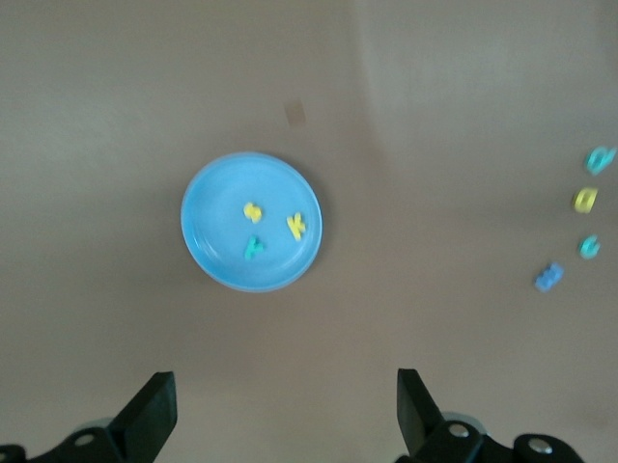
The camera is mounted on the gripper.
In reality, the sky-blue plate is twenty centimetres wide.
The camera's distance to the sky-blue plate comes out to fifty-five centimetres.
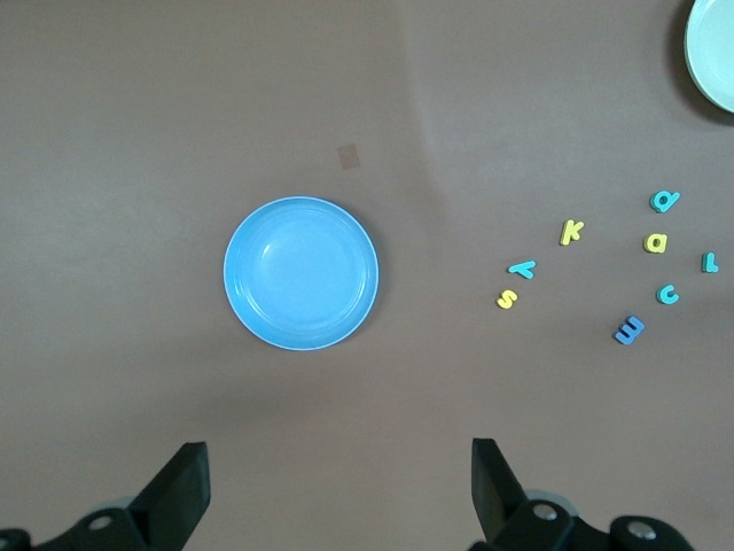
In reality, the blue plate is twenty centimetres wide.
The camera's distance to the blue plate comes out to fifty-nine centimetres.
